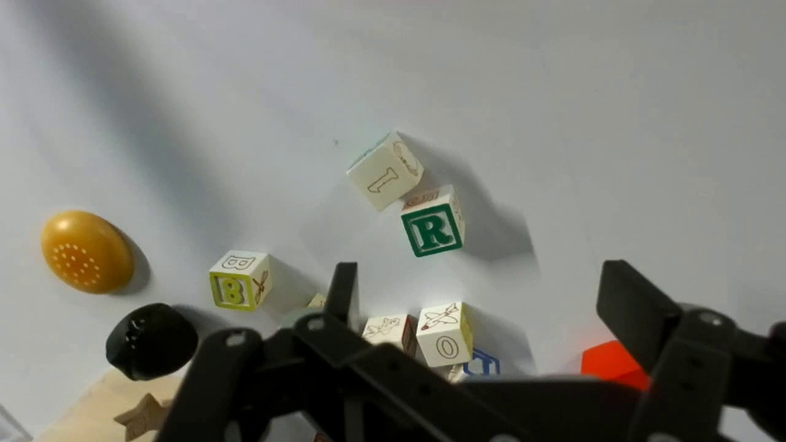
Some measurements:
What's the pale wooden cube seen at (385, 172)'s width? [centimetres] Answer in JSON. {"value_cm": 3.7}
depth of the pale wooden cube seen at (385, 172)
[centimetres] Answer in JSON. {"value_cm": 25.2}
